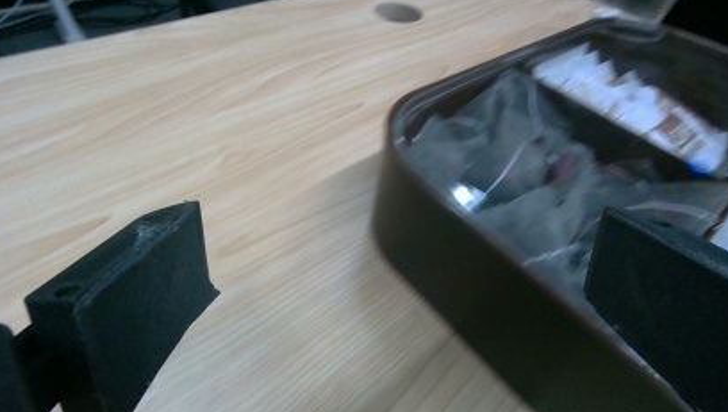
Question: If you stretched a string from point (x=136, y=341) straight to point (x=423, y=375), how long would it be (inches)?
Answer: 4.9 inches

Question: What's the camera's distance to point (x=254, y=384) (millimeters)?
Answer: 151 millimeters

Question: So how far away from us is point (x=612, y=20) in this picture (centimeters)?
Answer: 26.6 centimeters

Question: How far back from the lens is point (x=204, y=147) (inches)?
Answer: 9.3 inches

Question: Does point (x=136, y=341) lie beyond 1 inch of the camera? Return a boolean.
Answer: true

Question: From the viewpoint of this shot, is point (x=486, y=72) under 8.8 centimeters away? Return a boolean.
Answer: false

